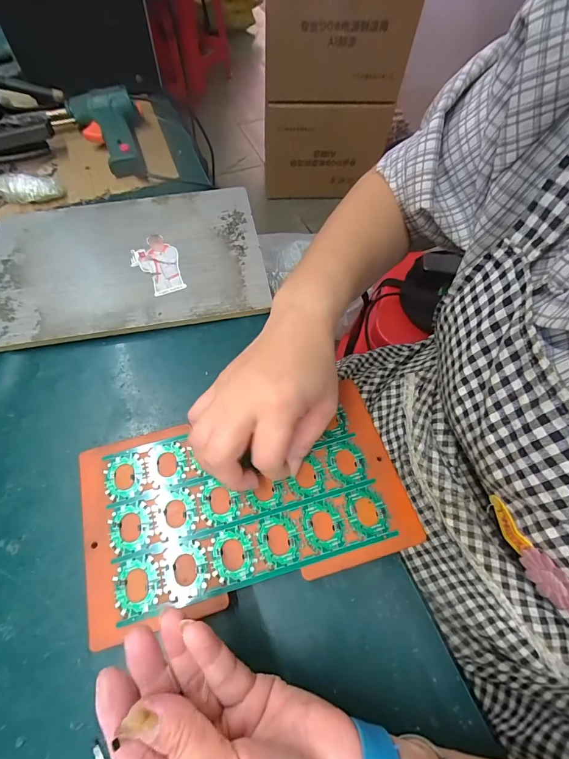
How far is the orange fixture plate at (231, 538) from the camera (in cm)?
26.6
